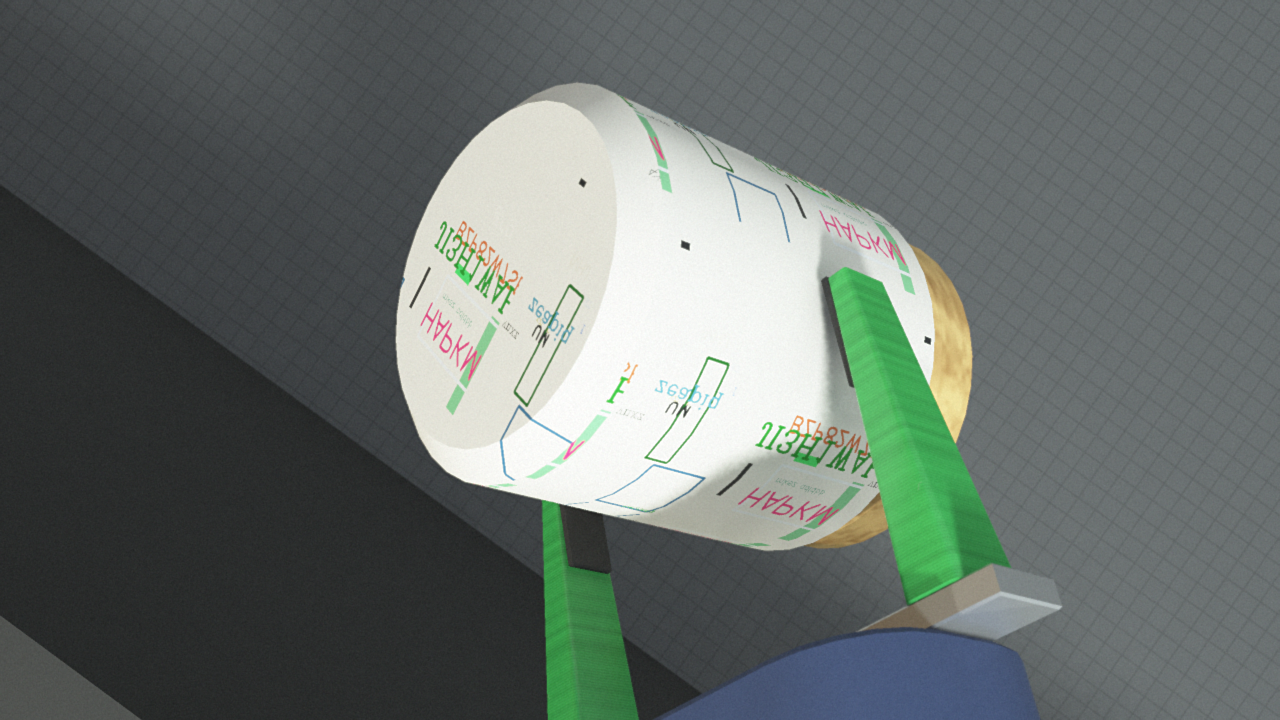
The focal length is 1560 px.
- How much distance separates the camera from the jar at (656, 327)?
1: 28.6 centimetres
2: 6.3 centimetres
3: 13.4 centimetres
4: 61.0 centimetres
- 1
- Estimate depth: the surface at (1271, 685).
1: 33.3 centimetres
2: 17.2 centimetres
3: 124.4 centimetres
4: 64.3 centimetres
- 3
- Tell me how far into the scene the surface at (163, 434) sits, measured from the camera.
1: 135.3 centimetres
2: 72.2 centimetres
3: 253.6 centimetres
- 2
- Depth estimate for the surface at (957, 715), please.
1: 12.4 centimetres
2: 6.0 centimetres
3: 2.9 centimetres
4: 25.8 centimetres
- 4
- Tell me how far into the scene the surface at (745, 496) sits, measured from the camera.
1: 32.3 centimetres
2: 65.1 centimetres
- 1
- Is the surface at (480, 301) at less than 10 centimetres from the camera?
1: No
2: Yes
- 1
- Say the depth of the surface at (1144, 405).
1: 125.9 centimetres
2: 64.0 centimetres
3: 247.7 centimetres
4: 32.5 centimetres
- 1
